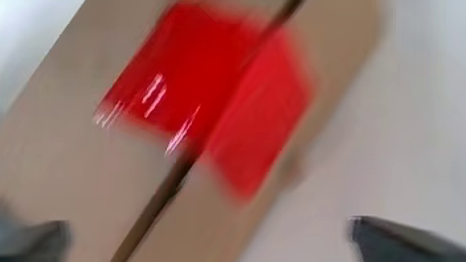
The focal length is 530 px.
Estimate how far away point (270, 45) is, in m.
0.145
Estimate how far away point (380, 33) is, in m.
0.201
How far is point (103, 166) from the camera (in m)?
0.163
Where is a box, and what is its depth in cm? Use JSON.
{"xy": [163, 232], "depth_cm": 15.6}
